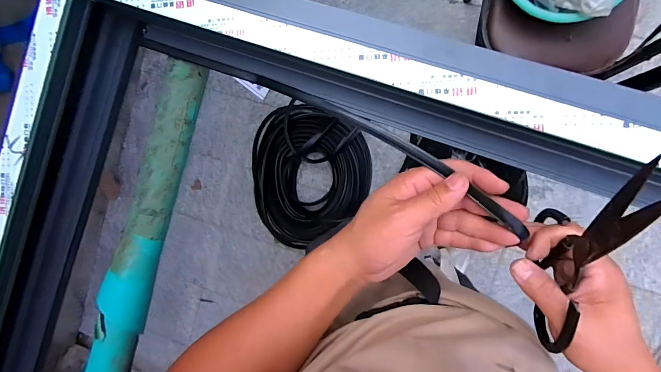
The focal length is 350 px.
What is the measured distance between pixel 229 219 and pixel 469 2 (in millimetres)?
1320

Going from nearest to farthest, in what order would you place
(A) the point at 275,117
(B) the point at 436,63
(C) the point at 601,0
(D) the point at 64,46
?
(B) the point at 436,63
(D) the point at 64,46
(C) the point at 601,0
(A) the point at 275,117

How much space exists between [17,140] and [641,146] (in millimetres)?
576

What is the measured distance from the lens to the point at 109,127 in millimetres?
431

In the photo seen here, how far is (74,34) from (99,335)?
358mm

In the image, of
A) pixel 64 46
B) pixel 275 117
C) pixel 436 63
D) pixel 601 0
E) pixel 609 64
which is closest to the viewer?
pixel 436 63

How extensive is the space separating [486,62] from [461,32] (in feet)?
4.043

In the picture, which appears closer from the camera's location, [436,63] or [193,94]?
[436,63]

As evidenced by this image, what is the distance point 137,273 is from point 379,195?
328mm

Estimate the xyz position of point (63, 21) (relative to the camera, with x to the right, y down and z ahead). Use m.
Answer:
(-0.281, -0.173, 0.365)

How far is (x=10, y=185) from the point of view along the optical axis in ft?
1.228

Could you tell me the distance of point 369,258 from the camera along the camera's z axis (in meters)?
0.308

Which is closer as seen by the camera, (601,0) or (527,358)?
(527,358)

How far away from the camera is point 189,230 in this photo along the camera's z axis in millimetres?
1519

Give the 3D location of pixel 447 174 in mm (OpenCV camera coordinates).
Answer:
(104, -10, 307)

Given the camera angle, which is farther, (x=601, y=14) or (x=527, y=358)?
(x=601, y=14)

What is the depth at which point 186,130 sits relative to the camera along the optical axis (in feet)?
1.432

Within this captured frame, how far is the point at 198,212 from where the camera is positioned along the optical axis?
4.994ft

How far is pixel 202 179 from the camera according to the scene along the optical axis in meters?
1.518

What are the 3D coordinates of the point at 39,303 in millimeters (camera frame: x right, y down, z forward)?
(-370, 149, 441)

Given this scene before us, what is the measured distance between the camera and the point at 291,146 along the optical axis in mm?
1377

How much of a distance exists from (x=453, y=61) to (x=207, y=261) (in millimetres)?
1458

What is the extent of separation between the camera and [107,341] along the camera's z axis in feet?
1.445
